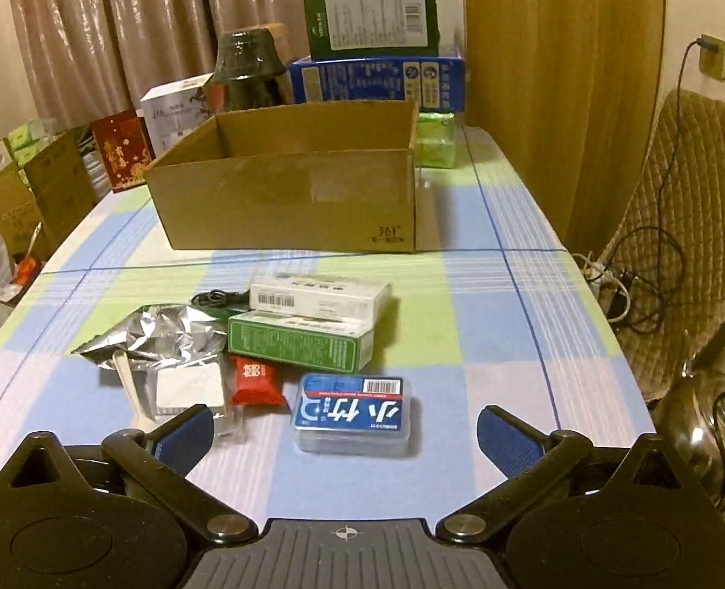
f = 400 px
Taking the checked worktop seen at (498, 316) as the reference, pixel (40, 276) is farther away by 12.9 cm.
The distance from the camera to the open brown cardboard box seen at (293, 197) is 44.2 cm.
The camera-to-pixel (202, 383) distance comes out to 30.5 cm.
